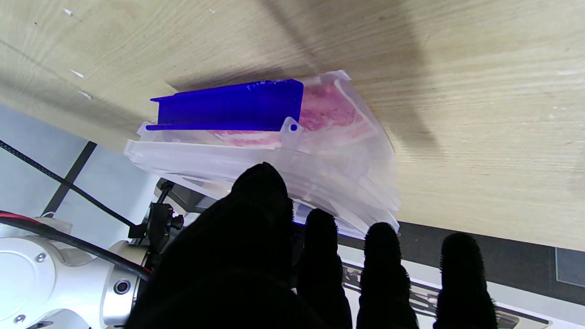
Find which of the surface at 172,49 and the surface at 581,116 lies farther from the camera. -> The surface at 172,49
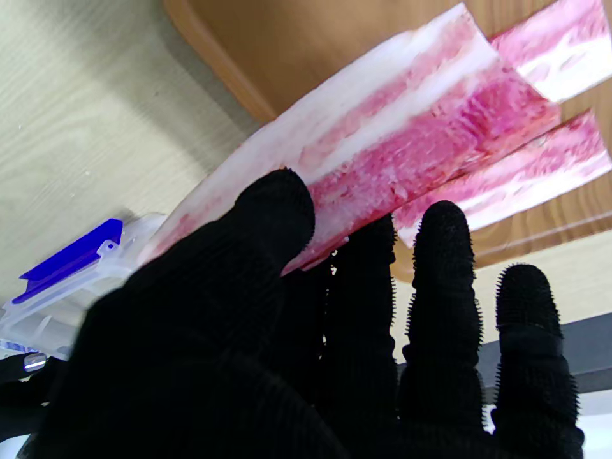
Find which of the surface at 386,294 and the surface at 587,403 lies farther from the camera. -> The surface at 587,403
